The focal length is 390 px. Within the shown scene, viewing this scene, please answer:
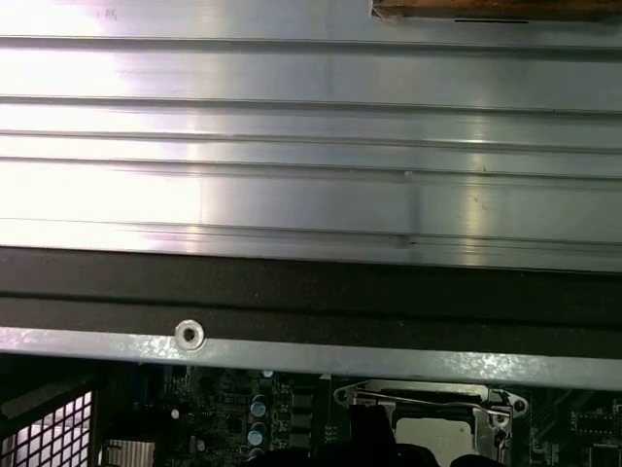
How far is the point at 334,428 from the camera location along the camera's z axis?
207mm

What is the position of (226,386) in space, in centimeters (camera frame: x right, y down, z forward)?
(-4.6, 8.2, 21.1)

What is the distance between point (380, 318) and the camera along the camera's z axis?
64mm

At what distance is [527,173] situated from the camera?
0.786ft

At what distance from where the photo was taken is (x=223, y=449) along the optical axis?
8.25 inches

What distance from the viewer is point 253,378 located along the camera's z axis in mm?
211

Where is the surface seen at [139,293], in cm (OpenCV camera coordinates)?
(-2.9, 0.9, 6.5)

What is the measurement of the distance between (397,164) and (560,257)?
11.7 centimetres

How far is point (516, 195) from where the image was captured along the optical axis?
243 mm

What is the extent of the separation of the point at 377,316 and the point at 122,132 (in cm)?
24.3

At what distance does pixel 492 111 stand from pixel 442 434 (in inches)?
7.50

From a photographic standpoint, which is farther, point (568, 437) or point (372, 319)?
point (568, 437)

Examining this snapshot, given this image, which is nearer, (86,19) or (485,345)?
(485,345)

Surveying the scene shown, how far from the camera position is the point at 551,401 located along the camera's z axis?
0.204 m

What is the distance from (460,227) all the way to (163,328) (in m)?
0.216

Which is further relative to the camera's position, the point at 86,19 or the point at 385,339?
the point at 86,19

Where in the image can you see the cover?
(428,393)

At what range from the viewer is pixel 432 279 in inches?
2.51
